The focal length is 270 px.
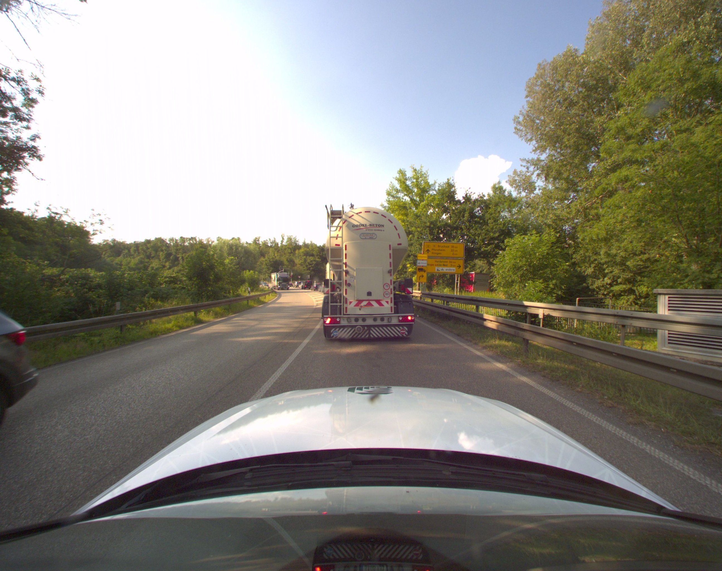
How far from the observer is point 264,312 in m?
15.4

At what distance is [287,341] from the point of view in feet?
24.1

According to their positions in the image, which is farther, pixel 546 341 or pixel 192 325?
pixel 192 325

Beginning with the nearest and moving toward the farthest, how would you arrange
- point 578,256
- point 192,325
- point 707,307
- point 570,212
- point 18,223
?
point 707,307
point 192,325
point 578,256
point 570,212
point 18,223

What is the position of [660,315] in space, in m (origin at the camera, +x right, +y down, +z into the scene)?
(5.91, 0.63, 5.43)

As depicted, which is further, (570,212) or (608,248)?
(570,212)

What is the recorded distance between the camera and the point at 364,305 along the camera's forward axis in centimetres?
723

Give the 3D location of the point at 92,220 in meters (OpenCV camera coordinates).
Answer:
(-17.77, -4.09, 17.54)

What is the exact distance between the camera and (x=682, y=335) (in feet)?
21.1

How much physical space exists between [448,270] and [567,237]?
20.9m

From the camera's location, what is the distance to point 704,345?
6139 mm

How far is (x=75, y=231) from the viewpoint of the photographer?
17.0 meters

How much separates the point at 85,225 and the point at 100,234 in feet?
2.65

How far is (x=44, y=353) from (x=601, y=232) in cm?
2459

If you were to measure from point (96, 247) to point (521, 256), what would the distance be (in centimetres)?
2677

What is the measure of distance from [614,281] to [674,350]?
19.4 metres

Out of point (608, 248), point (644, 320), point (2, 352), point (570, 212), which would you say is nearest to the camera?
point (2, 352)

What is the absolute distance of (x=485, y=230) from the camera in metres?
24.3

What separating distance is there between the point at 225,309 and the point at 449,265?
45.8 ft

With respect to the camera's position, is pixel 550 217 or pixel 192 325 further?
pixel 550 217

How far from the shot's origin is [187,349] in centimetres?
659

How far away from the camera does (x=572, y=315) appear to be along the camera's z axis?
6.61 meters

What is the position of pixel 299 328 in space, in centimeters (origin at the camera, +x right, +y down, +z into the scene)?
(-232, 154, 943)
